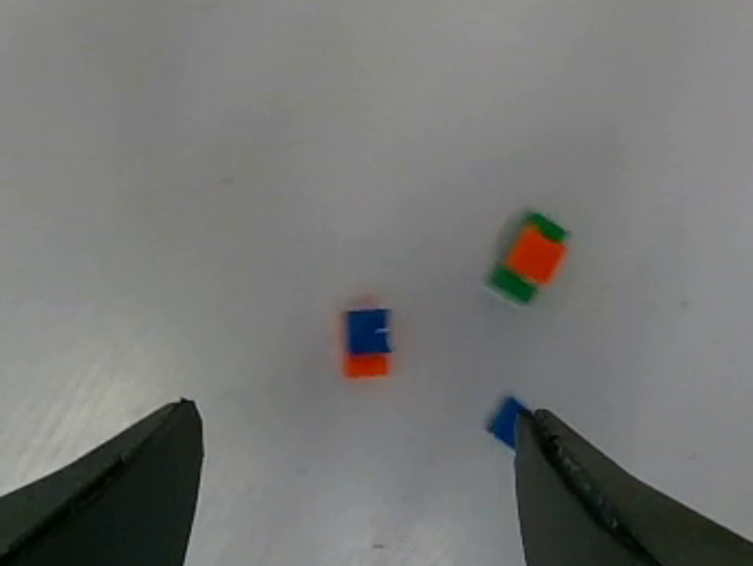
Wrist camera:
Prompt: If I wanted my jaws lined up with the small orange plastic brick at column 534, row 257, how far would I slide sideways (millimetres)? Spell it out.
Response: right by fifty-seven millimetres

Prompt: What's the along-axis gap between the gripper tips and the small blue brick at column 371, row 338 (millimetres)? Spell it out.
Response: one hundred four millimetres

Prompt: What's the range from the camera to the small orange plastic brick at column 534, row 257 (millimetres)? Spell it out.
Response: three hundred seven millimetres

